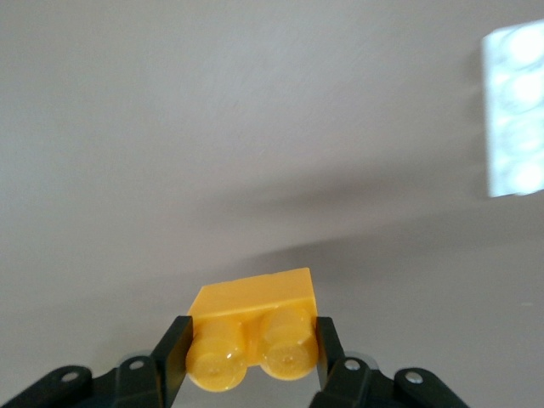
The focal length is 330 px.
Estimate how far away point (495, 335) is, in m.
0.311
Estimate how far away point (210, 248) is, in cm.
30.8
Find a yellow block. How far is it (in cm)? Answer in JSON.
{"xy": [256, 320], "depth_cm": 15.5}
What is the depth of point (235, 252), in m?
0.307
